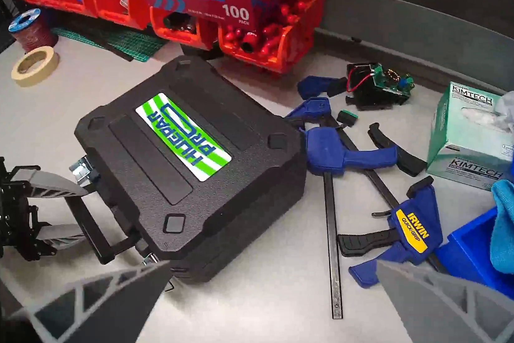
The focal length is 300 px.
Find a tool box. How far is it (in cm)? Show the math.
Pixel: (197, 166)
Endpoints: (92, 247), (254, 101)
Apparent size = √((254 − 92)² + (247 − 101)²) = 218 px
True size ≈ 25.9 cm
Distance from the camera = focal length × true size / apparent size = 300 × 25.9 / 218 = 35.6 cm
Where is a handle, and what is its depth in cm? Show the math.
Pixel: (355, 245)
Endpoints: (339, 246), (398, 239)
Apparent size = √((398 − 339)² + (246 − 239)²) = 59 px
True size ≈ 7.5 cm
Distance from the camera = focal length × true size / apparent size = 300 × 7.5 / 59 = 38.1 cm
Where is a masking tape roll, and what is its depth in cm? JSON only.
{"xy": [40, 61], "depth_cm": 64.3}
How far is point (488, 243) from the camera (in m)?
0.372
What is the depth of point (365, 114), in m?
0.498
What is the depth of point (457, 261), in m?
0.322
